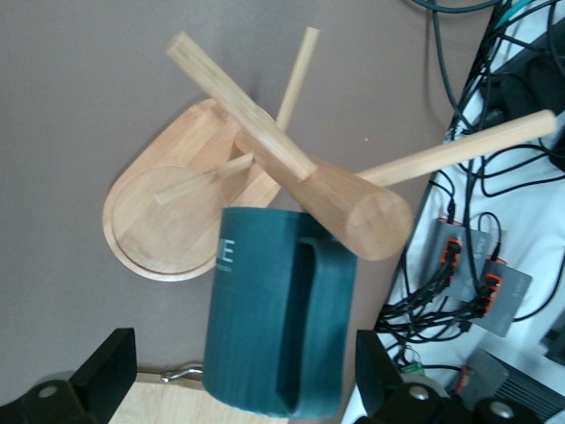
How much approach distance remains between the fingertips and the cup at <280, 312>?
Answer: 9 mm
How far apart sideways are the gripper tips and the cup at <280, 312>, and in what direction?
Answer: right 15 mm
Camera frame question: should the TCP go up or down to point at the cup at <280, 312>?
A: down B: up
Answer: B: up
